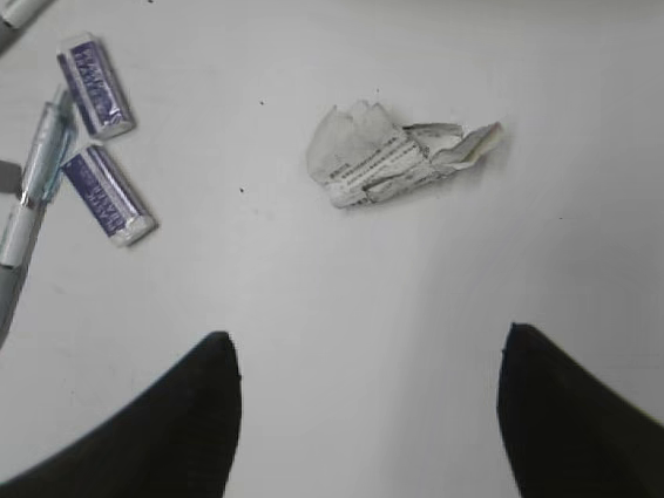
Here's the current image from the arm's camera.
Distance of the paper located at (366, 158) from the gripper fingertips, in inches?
Straight-line range from the fingertips to the paper located at (366, 158): 6.6 inches.

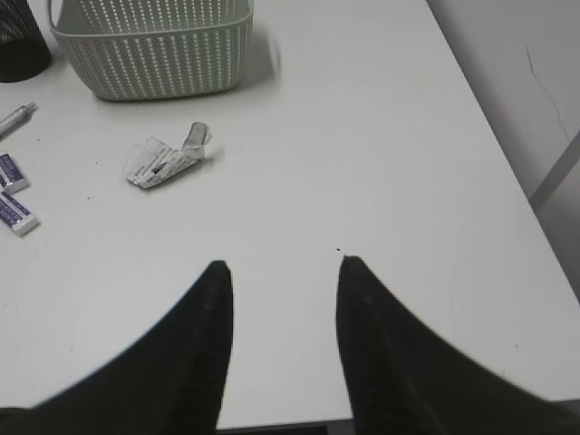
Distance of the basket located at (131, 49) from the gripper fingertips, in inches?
Straight-line range from the fingertips to the basket located at (131, 49): 15.7 inches.

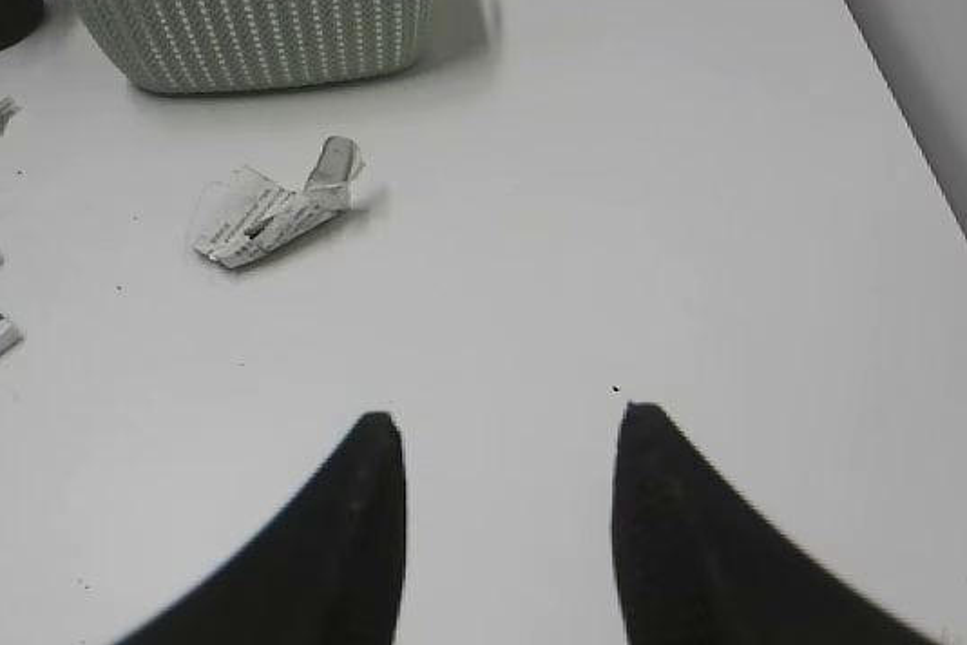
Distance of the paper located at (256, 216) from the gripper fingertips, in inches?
Straight-line range from the fingertips to the paper located at (256, 216): 13.5 inches.

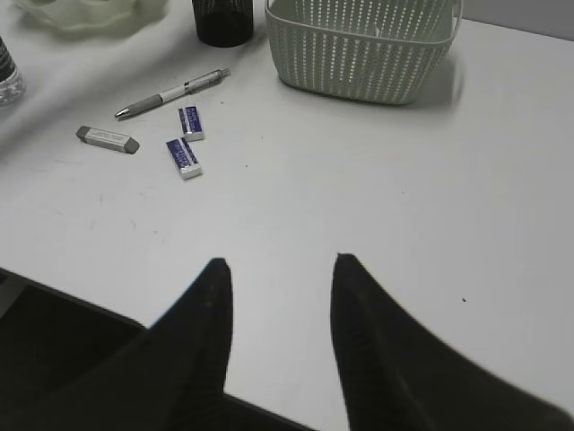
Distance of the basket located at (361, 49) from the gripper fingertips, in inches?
Straight-line range from the fingertips to the basket located at (361, 49): 15.2 inches.

